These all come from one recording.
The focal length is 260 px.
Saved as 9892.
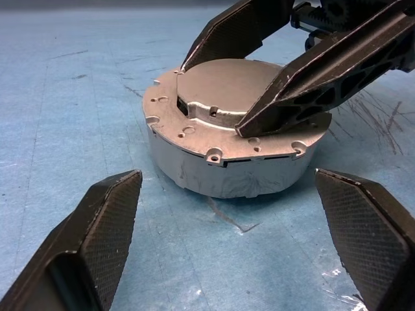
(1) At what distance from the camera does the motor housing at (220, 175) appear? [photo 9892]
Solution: 109 millimeters
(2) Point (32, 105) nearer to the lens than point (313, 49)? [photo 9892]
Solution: no
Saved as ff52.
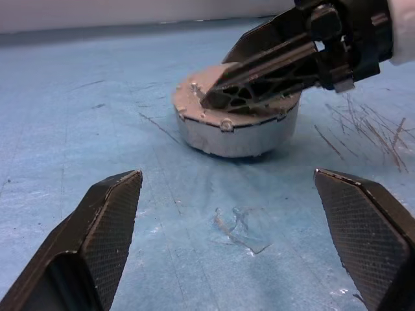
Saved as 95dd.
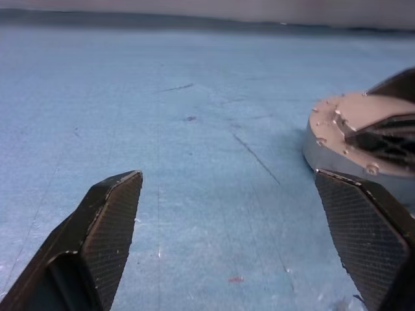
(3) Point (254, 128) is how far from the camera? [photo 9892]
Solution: 106 millimeters
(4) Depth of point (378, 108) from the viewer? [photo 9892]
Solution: 209 millimeters
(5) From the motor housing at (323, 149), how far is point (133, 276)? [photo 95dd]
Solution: 142 millimeters
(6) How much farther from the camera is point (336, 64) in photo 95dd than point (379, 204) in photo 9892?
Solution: 308 millimeters
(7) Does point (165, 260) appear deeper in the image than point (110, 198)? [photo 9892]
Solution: yes
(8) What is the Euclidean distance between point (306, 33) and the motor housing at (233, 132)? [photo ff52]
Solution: 67 millimeters
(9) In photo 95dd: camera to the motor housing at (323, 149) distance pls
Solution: 175 millimeters
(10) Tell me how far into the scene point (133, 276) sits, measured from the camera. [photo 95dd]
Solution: 128 millimeters
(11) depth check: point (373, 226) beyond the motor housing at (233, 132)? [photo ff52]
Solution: no
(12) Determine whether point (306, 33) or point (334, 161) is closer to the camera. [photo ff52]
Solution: point (306, 33)
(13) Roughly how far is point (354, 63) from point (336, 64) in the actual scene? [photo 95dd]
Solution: 36 millimeters
